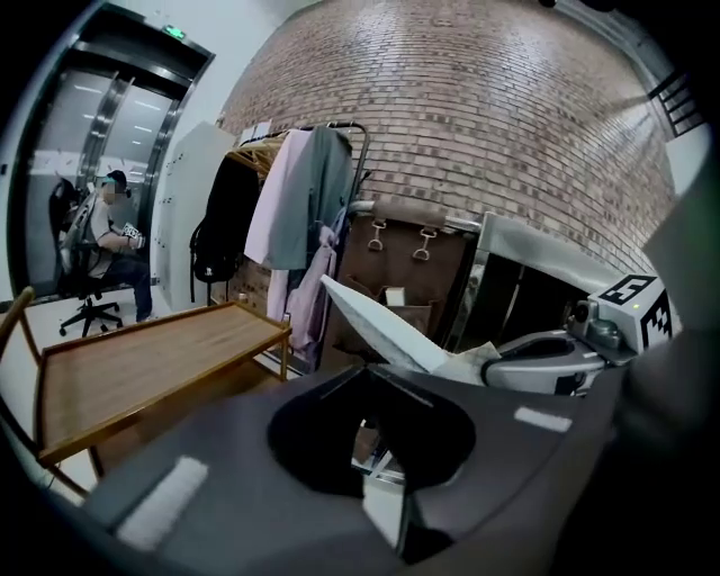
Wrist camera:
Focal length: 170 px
The z-distance from the camera to the spot at <415, 273> is 14.1 inches.
From the viewpoint of this photo, the spot at <441, 260> is 13.2 inches away.
The spot at <356, 259> sits 16.1 inches from the camera.
Out of the spot at <272, 244> and the spot at <261, 347>, closest to the camera is the spot at <261, 347>.
